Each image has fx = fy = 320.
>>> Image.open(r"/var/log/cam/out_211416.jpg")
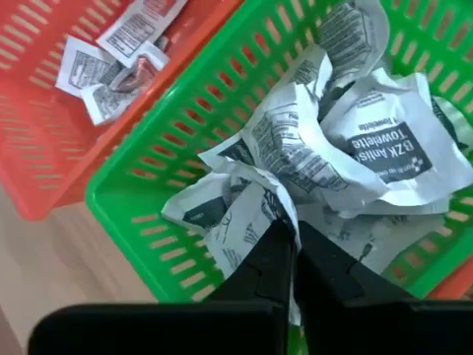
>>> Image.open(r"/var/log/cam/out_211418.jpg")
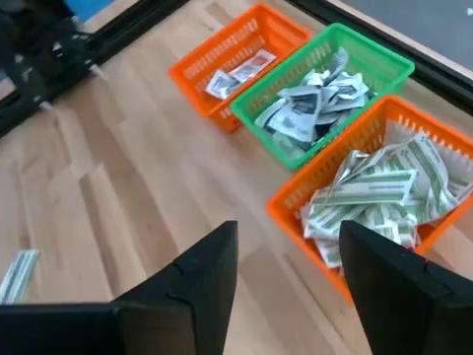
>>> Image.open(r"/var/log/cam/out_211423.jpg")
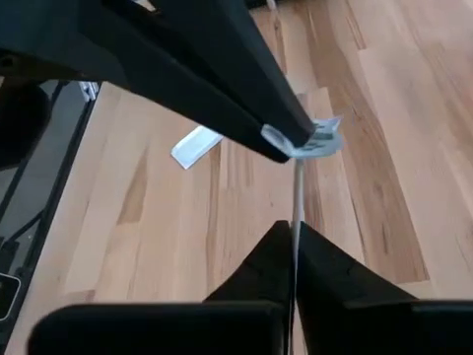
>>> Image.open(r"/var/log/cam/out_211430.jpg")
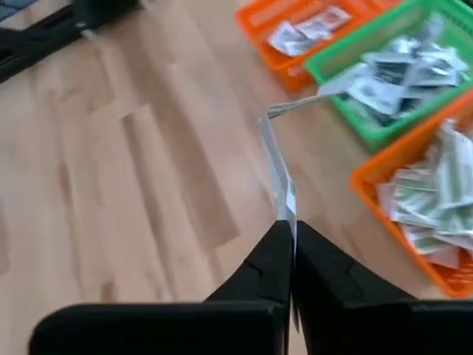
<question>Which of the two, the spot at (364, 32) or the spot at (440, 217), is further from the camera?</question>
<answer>That's the spot at (364, 32).</answer>
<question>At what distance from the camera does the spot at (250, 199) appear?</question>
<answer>About 0.331 meters.</answer>
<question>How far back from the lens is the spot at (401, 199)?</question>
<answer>Roughly 0.235 meters.</answer>
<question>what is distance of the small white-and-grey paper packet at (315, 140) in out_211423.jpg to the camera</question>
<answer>About 0.073 meters from the camera.</answer>
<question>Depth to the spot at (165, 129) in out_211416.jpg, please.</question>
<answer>Approximately 0.135 meters.</answer>
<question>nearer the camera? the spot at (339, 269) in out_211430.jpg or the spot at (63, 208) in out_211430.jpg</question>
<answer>The closer one is the spot at (339, 269) in out_211430.jpg.</answer>
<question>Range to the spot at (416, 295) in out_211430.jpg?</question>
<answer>0.245 meters or so.</answer>
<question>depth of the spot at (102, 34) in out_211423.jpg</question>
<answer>Approximately 0.070 meters.</answer>
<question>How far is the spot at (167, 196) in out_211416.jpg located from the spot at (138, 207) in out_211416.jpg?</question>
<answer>0.018 meters or so.</answer>
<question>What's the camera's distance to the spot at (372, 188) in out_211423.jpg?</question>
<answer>0.277 meters from the camera.</answer>
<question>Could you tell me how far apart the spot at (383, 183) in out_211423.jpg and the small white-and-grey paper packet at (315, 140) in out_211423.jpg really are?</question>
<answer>The distance is about 0.233 meters.</answer>
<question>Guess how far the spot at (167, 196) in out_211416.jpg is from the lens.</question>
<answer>That's 0.158 meters.</answer>
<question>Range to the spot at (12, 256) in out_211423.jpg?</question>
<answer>0.372 meters, roughly.</answer>
